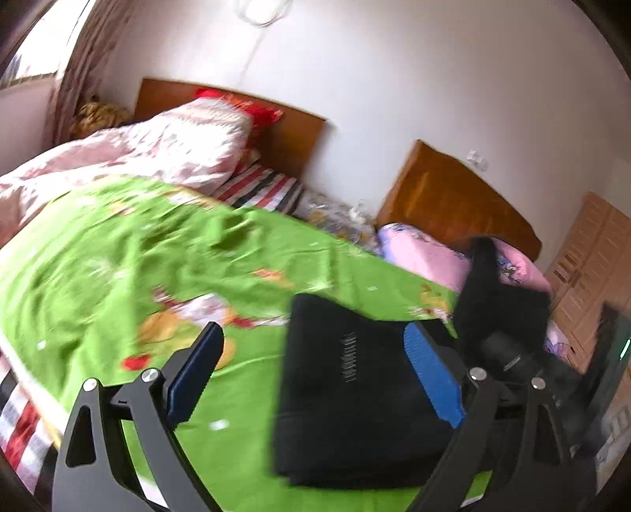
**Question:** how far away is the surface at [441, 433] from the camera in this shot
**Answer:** 210 mm.

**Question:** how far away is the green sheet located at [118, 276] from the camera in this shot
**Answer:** 221 mm.

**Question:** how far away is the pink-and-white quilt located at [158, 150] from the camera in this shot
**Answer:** 915 mm.

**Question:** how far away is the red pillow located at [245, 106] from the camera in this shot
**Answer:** 1183 mm.

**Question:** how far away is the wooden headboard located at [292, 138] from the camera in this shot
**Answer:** 1425 mm.

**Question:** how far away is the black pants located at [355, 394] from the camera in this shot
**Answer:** 225 mm.

